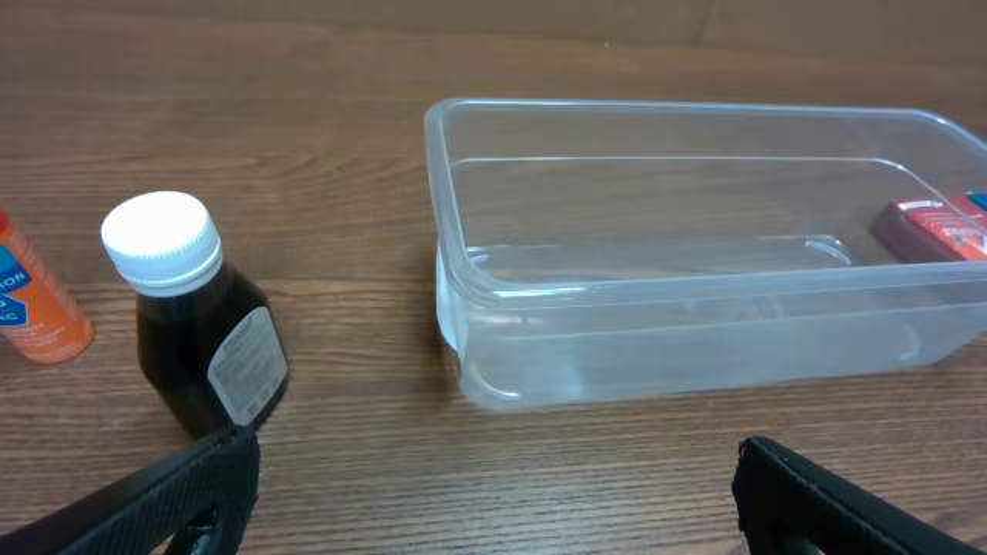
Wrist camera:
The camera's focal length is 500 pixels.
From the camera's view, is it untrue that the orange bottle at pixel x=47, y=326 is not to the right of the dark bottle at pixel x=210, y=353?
no
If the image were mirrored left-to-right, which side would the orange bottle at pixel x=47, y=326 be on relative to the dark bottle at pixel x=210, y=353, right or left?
right
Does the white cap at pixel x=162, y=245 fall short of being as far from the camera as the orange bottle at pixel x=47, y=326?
yes
